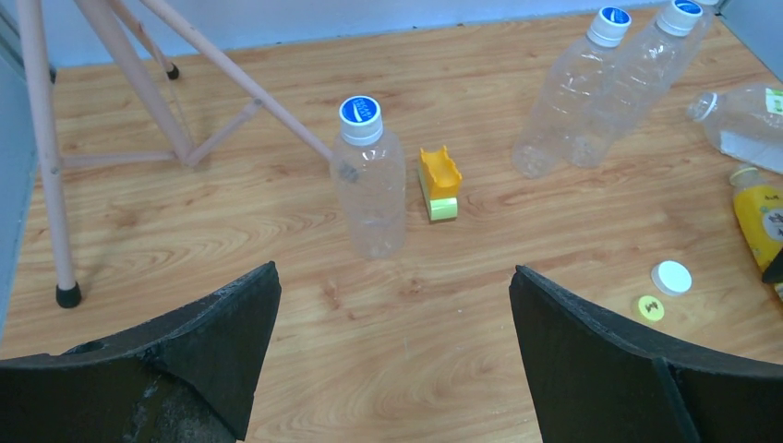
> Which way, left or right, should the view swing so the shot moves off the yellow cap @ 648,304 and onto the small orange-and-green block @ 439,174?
left
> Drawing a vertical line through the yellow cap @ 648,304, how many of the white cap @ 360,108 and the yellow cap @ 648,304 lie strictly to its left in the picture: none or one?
one
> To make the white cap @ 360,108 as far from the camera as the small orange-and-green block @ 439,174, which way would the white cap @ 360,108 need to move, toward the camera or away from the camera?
away from the camera
